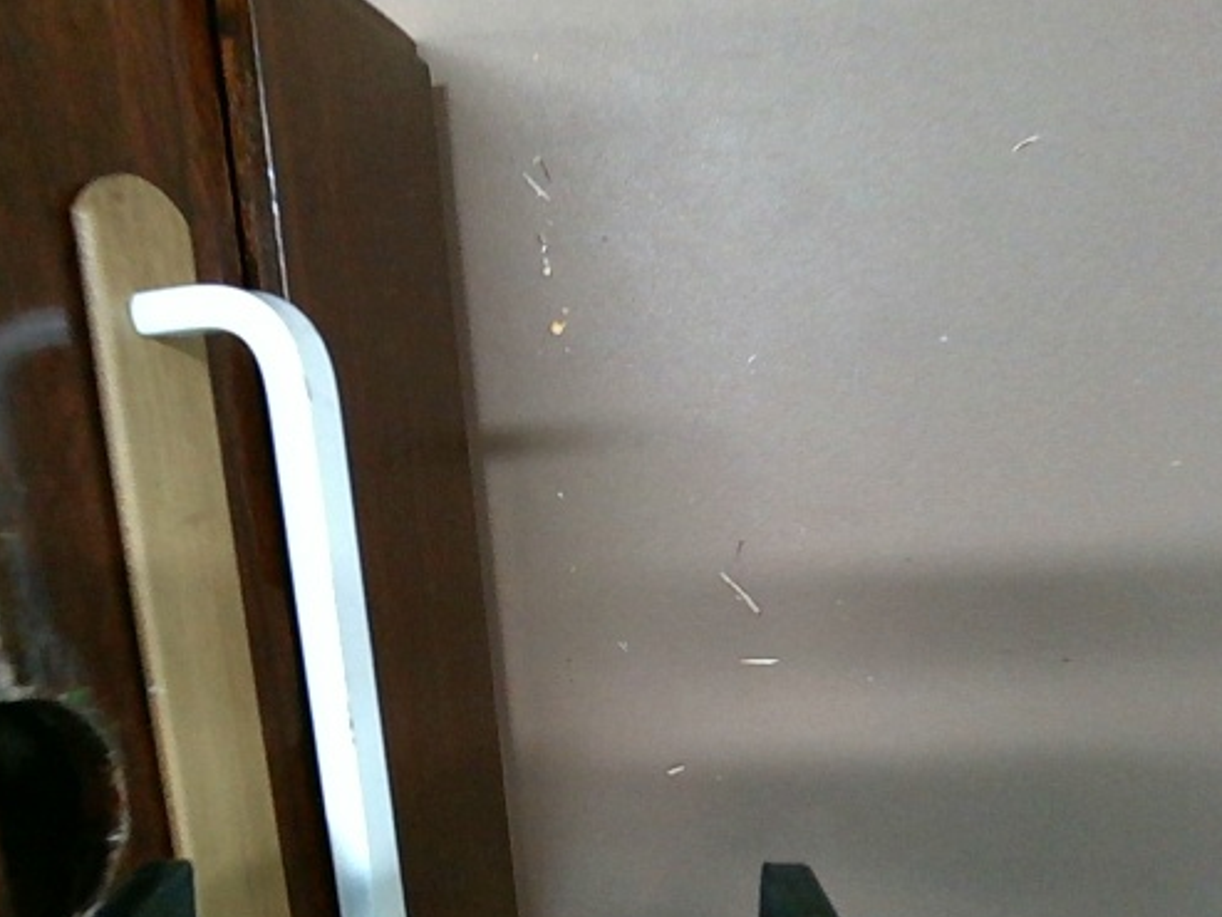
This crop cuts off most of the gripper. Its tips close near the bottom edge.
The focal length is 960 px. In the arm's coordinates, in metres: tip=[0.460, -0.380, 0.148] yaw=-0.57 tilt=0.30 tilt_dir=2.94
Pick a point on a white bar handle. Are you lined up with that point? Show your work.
White bar handle: at (323, 665)
Going straight down, the gripper lands at: (644, 623)
Error right in the image ≈ -0.030 m
Error up in the image ≈ 0.035 m (as if seen from straight overhead; perspective puts the point's pixel below the landing spot)
Image right, in the arm's axes = (cos(yaw), sin(yaw)) = (cos(-0.57), sin(-0.57)) = (0.842, -0.540)
Image up, in the arm's axes = (-sin(yaw), cos(yaw)) = (0.540, 0.842)
Move = error right × image right + error up × image up = -0.030 × (0.842, -0.540) + 0.035 × (0.540, 0.842) = (-0.006, 0.046) m
Target = tip + move = (0.460, -0.380) + (-0.006, 0.046) = (0.454, -0.334) m
Length of the move = √((-0.006)² + 0.046²) = 0.046 m
Lined up (within 0.02 m)? 0.046 ≥ 0.02, so no
